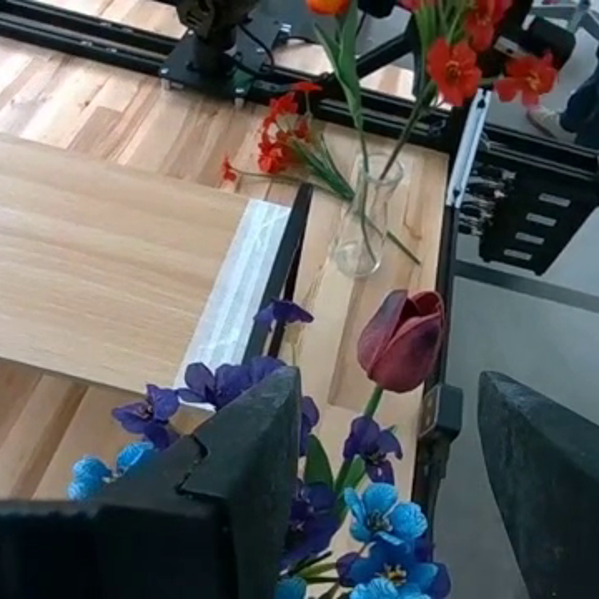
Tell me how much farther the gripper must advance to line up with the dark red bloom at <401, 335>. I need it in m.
0.112 m.
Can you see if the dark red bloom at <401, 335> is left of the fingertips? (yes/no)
No.
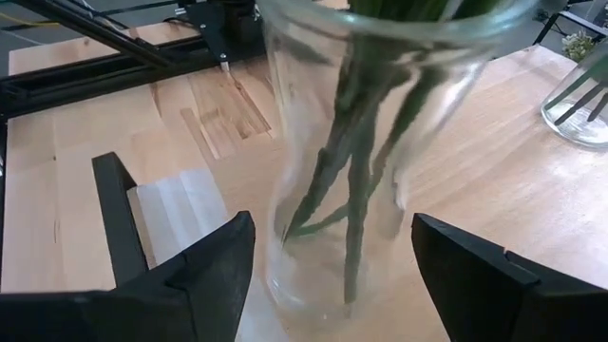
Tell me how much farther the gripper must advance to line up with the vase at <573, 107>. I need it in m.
0.140 m.
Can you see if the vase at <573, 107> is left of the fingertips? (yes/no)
No.
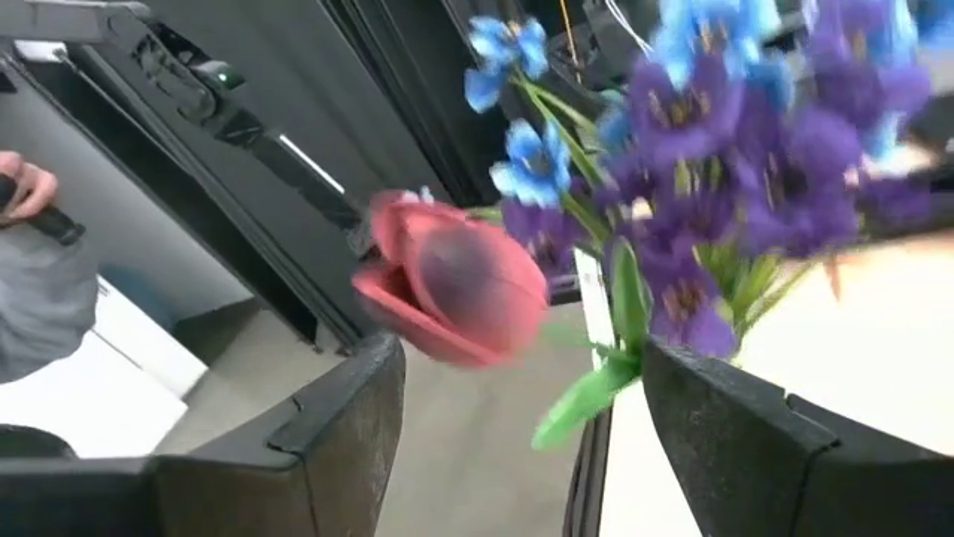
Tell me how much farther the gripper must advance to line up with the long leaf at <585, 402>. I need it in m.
0.054 m.
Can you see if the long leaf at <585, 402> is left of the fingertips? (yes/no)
No.
